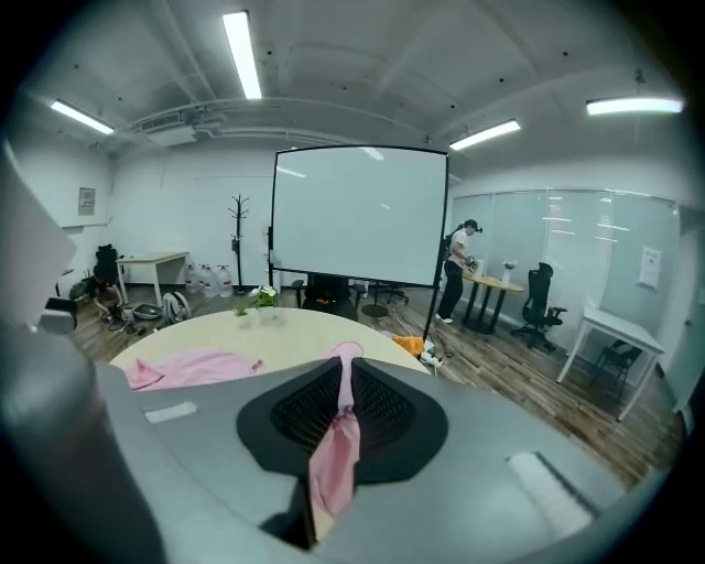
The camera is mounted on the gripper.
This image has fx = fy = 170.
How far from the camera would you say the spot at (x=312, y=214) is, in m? ~1.072 m.
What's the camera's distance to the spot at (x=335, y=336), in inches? ~23.4 in.
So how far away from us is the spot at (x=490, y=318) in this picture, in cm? ~240.8 cm.
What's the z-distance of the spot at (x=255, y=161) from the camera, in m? ~2.418 m.
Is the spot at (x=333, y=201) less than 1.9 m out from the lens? Yes.
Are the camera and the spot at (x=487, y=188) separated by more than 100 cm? Yes.
